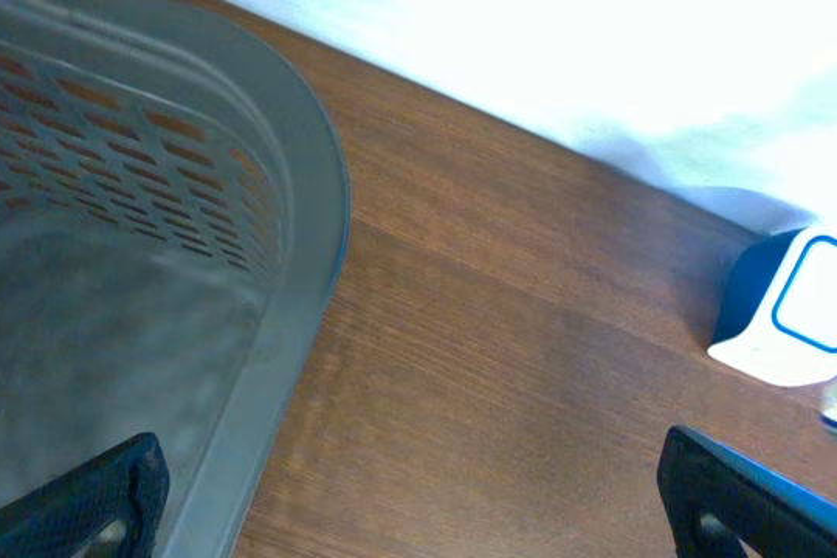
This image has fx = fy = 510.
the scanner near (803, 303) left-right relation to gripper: right
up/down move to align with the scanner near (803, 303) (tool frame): down 12.4 cm
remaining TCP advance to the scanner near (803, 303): 29.0 cm
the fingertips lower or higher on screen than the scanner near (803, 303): lower
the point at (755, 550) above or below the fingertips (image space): below
